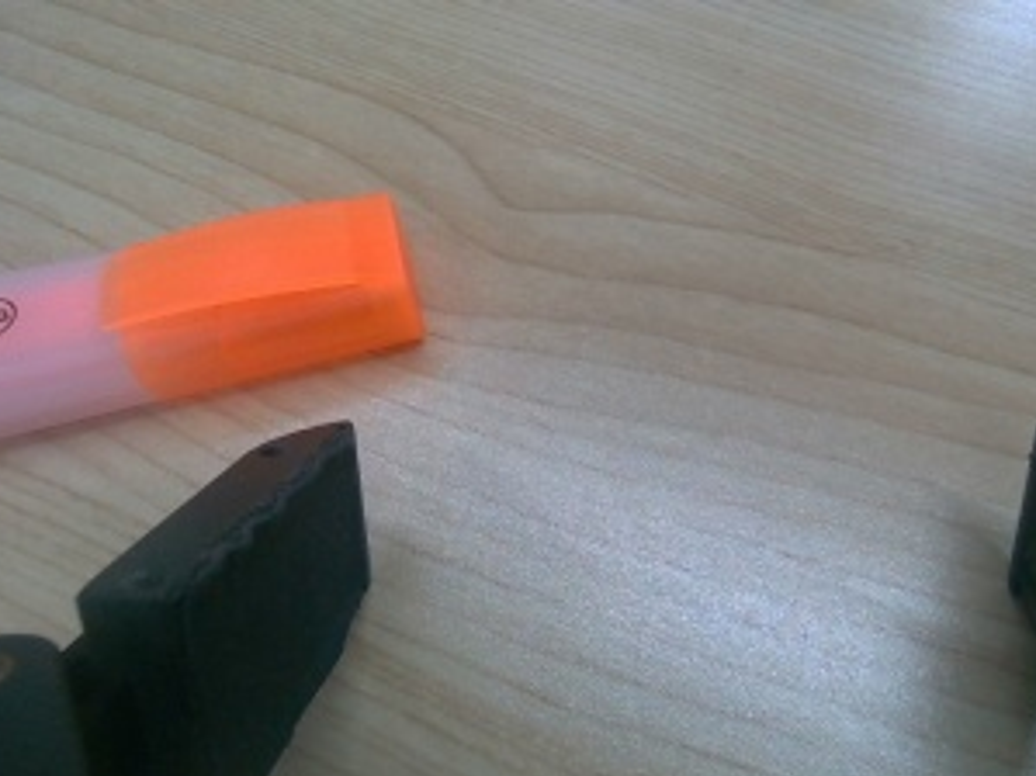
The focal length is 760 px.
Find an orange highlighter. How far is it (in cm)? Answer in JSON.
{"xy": [268, 292], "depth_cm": 10.6}
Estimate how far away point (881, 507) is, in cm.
10.7
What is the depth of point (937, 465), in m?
0.11
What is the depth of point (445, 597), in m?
0.10
